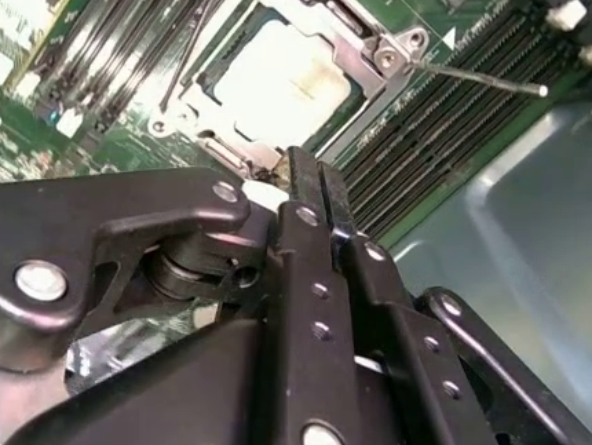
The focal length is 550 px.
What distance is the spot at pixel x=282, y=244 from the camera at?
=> Approx. 4.0 inches.
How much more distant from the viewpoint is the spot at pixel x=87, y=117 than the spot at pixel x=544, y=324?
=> Approx. 1.3 inches.
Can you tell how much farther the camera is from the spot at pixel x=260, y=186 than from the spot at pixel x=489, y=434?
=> Approx. 2.1 inches.
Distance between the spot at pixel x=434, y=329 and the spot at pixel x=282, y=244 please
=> Approx. 1.2 inches.
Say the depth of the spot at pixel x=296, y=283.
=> Approx. 3.6 inches.
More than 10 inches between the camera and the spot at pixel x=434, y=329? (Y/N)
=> N.
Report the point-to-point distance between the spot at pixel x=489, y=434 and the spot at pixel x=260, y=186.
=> Approx. 3.0 inches.
